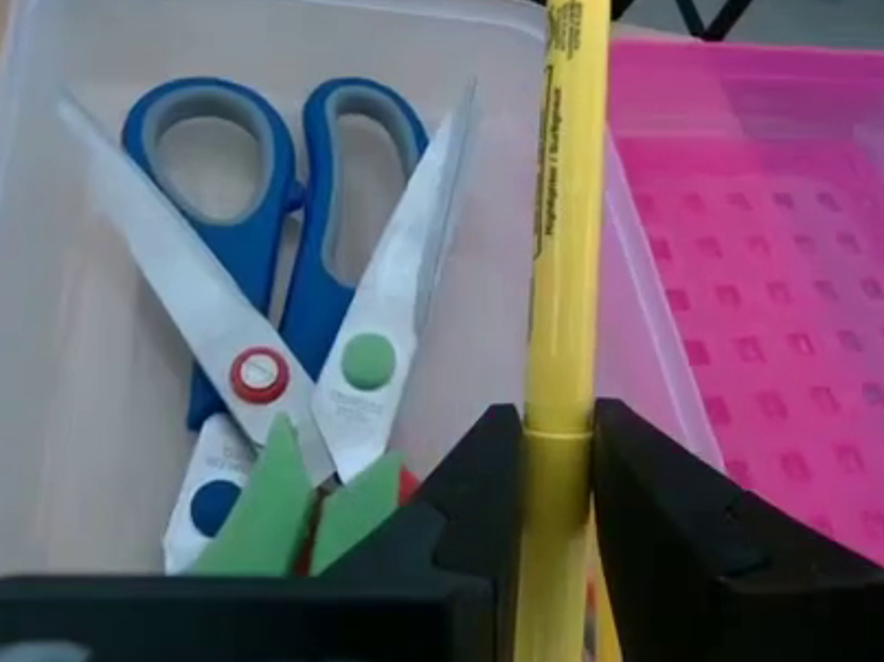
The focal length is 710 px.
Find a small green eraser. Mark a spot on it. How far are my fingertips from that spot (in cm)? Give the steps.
Where the fingertips would meet: at (548, 428), depth ≈ 10.9 cm
Small green eraser: at (255, 544), depth ≈ 11.6 cm
Forward = object depth − fingertip depth = 11.6 − 10.9 = 0.7 cm
Right of the fingertips ≈ -4.7 cm
Down from the fingertips ≈ 2.0 cm
Straight-line distance = √(forward² + right² + down²) = √(0.7² + (-4.7)² + 2.0²) = 5.2 cm
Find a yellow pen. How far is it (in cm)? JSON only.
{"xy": [549, 645], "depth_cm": 10.0}
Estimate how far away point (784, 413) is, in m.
0.194
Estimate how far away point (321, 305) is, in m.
0.153
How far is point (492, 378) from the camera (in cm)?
15.9
